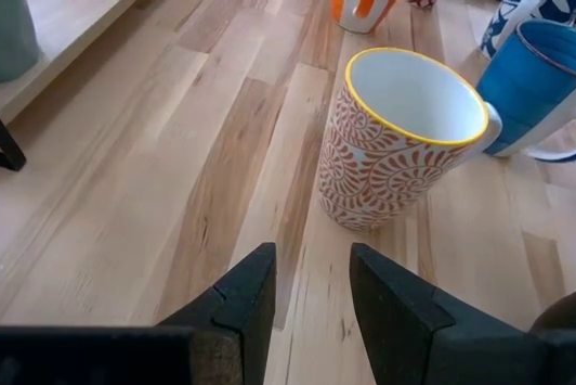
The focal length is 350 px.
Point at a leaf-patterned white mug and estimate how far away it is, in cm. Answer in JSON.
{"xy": [403, 141], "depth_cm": 18.0}
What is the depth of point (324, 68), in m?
0.384
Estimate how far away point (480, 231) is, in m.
0.289
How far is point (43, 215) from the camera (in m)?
0.227
